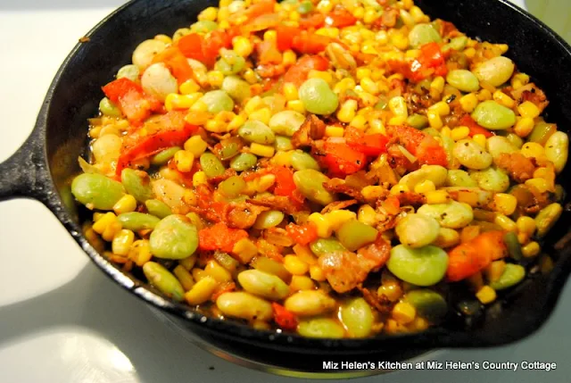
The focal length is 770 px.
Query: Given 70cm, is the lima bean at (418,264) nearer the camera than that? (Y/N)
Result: Y.
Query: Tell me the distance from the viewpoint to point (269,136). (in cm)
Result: About 35.2cm.
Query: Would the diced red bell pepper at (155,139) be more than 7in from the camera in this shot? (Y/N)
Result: Y.
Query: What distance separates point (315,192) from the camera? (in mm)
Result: About 329mm.
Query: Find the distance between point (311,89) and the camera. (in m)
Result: About 0.363m.
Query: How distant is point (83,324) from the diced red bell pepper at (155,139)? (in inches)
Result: About 3.5in.
